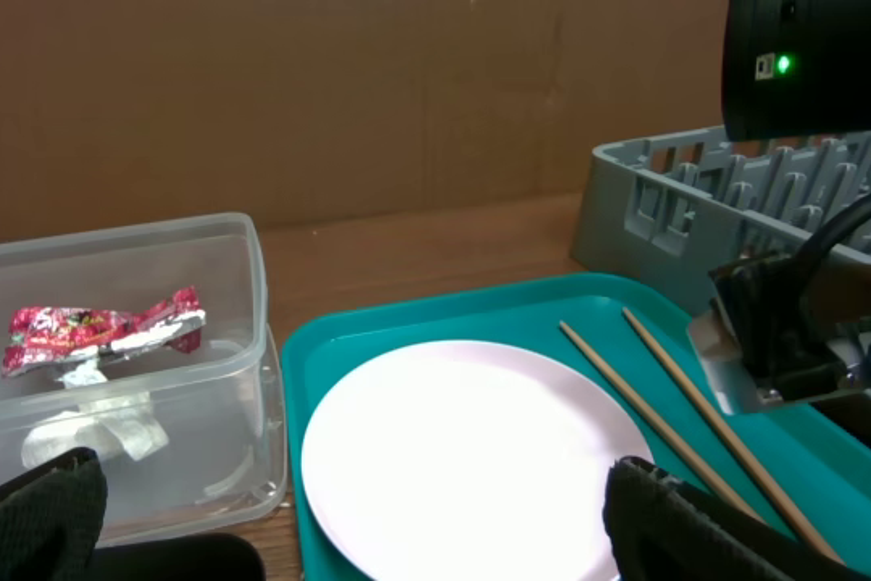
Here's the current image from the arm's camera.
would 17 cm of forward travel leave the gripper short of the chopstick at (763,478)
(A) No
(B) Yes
(A) No
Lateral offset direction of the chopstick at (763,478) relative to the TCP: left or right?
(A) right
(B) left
(A) right
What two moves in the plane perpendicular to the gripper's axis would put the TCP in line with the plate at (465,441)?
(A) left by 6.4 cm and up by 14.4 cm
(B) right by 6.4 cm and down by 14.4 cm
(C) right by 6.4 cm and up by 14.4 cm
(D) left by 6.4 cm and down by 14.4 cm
(B) right by 6.4 cm and down by 14.4 cm
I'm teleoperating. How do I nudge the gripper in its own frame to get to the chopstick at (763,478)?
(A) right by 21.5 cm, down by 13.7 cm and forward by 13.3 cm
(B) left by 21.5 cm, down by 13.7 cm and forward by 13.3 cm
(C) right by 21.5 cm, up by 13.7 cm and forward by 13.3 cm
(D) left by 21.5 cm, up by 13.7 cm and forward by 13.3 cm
(A) right by 21.5 cm, down by 13.7 cm and forward by 13.3 cm
